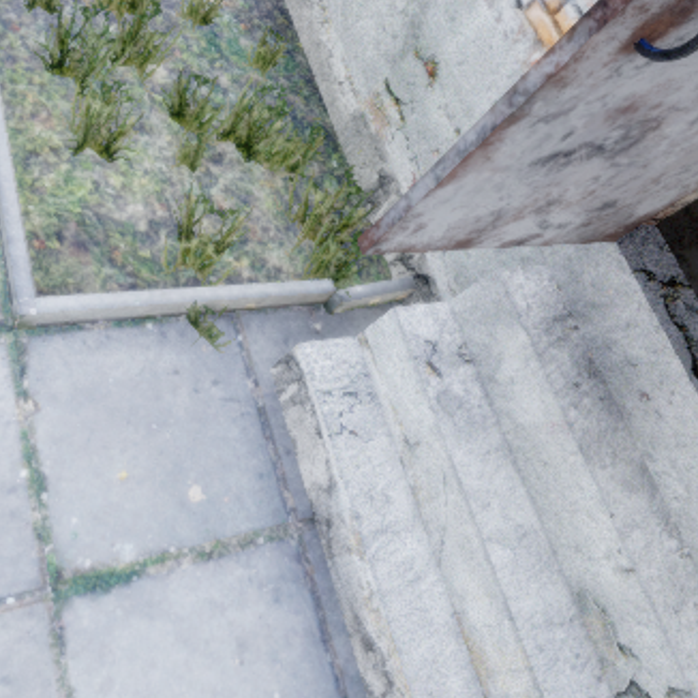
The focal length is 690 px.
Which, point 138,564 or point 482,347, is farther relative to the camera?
point 482,347

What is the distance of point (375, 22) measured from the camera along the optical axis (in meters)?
3.64

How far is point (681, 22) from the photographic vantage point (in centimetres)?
145

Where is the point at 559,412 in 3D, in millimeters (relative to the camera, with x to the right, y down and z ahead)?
(739, 213, 2678)

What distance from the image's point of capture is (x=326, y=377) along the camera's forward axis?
2933mm

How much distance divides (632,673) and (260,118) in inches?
111

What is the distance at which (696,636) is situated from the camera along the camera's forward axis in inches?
100

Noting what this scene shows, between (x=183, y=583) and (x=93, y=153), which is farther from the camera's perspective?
(x=93, y=153)

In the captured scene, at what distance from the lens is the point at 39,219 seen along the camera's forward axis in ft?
9.29

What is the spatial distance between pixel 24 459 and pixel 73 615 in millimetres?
577

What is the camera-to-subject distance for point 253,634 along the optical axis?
2.67 m

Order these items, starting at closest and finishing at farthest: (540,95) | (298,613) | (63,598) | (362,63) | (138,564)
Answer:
1. (540,95)
2. (63,598)
3. (138,564)
4. (298,613)
5. (362,63)

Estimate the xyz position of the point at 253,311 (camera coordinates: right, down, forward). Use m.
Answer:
(-0.47, -0.19, 3.24)

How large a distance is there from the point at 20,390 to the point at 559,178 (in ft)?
6.68

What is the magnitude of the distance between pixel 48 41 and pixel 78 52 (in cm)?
24

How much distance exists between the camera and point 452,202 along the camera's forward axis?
1914 millimetres

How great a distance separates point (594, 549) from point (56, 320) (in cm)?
218

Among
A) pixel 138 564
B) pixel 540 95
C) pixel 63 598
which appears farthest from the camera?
pixel 138 564

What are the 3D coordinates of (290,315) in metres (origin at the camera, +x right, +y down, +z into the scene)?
(-0.30, -0.17, 3.34)

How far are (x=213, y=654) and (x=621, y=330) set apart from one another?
1934 millimetres

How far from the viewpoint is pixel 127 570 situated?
250 centimetres

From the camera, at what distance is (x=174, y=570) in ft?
8.52
